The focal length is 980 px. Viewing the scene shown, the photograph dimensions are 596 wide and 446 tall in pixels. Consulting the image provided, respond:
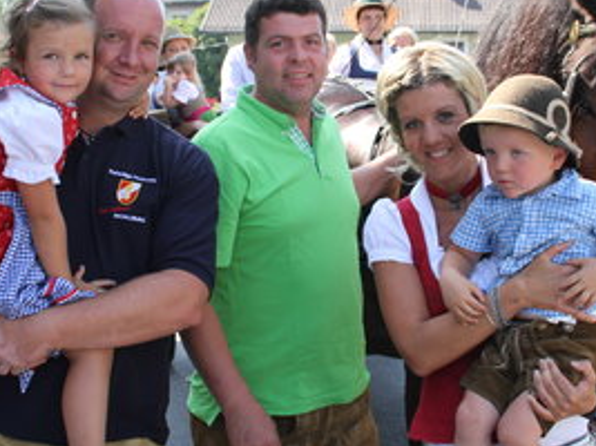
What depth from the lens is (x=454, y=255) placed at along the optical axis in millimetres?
2320

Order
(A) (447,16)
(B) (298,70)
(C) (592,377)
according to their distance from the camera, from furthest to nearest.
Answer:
(A) (447,16)
(B) (298,70)
(C) (592,377)

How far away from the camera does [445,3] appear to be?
60667 mm

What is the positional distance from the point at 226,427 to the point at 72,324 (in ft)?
1.90

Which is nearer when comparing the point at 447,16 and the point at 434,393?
the point at 434,393

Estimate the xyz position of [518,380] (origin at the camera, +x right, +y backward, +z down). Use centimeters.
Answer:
(51, -222, 36)

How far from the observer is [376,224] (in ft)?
8.10

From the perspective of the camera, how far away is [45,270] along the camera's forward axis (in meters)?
2.20

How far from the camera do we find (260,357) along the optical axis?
259 cm

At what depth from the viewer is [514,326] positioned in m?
2.25

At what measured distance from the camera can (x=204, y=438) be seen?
2709 mm

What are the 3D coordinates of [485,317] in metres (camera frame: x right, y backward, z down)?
(0.43, -2.22, 0.22)

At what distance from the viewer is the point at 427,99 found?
2.46m

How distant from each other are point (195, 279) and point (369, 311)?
1719mm

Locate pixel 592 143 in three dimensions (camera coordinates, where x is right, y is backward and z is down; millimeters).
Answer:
(839, -2721, -225)

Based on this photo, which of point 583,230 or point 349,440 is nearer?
point 583,230

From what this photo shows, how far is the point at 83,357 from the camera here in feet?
7.21

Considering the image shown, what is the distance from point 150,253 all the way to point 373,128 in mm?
2449

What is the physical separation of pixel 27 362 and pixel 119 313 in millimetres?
210

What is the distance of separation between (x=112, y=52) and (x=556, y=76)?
1.42m

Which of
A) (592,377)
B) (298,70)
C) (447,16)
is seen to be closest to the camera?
(592,377)

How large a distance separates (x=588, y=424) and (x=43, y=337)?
4.35ft

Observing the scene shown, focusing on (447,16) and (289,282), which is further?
(447,16)
